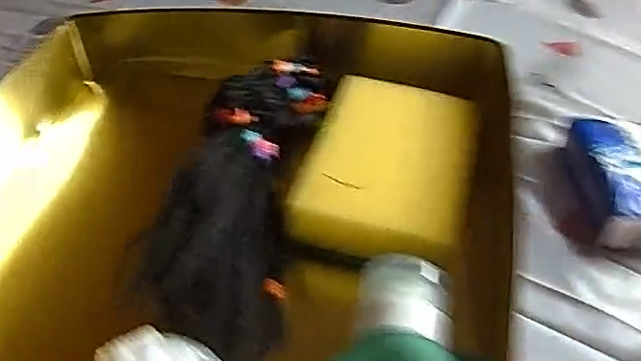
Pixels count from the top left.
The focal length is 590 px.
Consider the blue tissue pack. Is the yellow sponge to its right or its left in the image?
Answer: left
Robot gripper fingers open to 5 in: is the yellow sponge too wide to fit between them? Reply YES or NO.
Answer: NO
